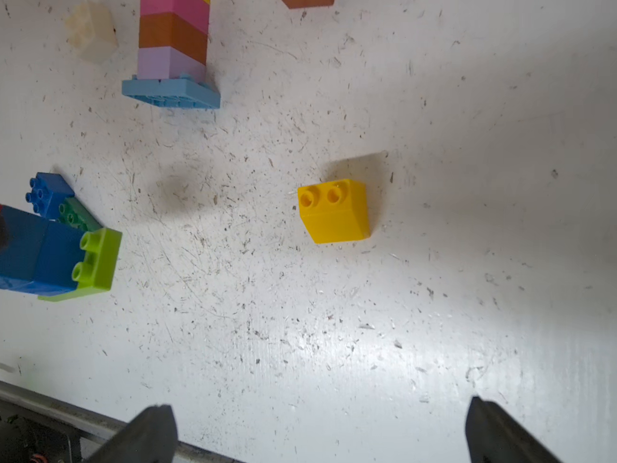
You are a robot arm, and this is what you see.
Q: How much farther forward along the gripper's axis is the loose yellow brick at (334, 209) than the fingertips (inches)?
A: Roughly 4 inches ahead of the tips.
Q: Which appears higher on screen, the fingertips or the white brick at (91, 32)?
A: In the shot, the white brick at (91, 32) appears higher than the fingertips.
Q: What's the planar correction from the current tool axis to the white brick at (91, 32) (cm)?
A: The gripper should go 19 centimetres left and 12 centimetres up.
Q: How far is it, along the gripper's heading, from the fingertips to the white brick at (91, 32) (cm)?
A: About 25 centimetres, forward only.
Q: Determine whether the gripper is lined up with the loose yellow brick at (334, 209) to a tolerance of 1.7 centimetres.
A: no
